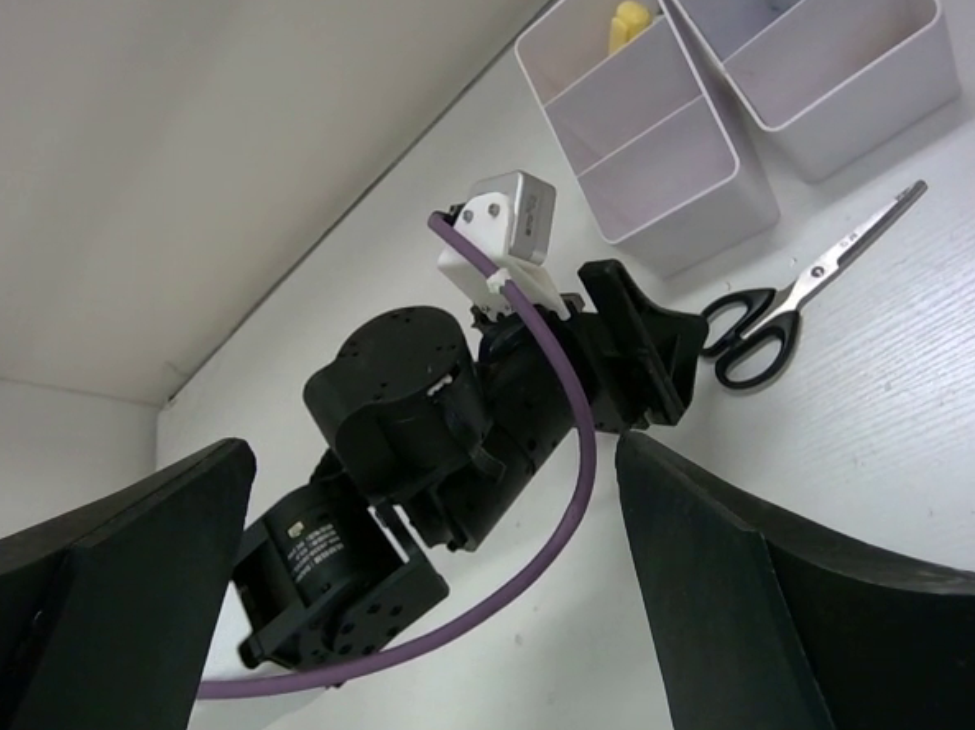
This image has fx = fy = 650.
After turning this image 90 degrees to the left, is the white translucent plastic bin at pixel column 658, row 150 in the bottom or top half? Top
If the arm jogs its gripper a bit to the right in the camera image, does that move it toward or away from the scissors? Toward
